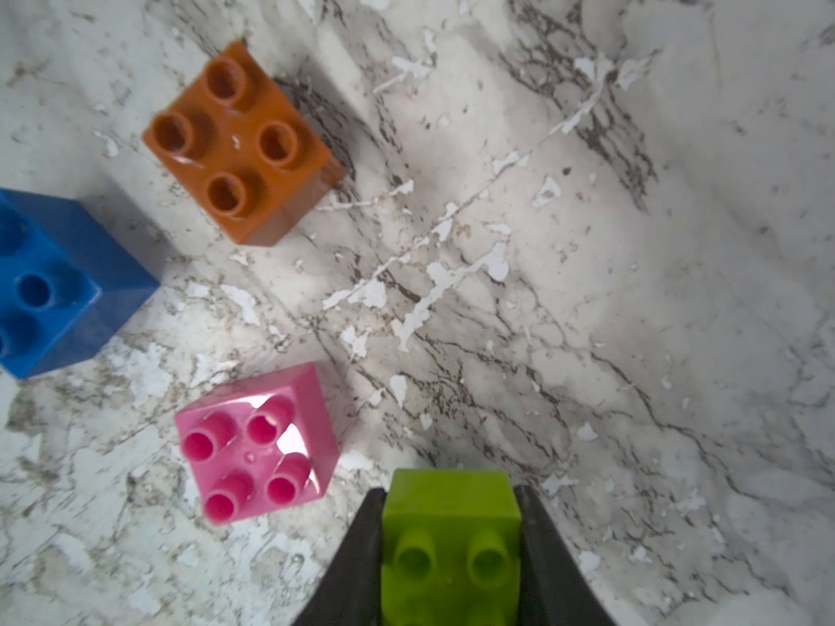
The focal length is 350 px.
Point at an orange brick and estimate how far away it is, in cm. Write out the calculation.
Position in the image: (241, 144)
Endpoints: (192, 196), (293, 107)
Apparent size = sqrt((293 - 192)**2 + (196 - 107)**2) = 135 px
Real size ~ 3.1 cm
Distance from the camera = focal length * real size / apparent size = 350 * 3.1 / 135 = 8.0 cm
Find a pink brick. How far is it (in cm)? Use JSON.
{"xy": [258, 441], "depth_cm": 8.8}
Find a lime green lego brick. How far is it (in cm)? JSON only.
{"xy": [450, 520], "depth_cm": 7.5}
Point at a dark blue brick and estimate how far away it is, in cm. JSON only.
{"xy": [30, 282], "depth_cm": 8.1}
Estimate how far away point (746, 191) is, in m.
0.11
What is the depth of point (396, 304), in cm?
10.9
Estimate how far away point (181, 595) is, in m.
0.12
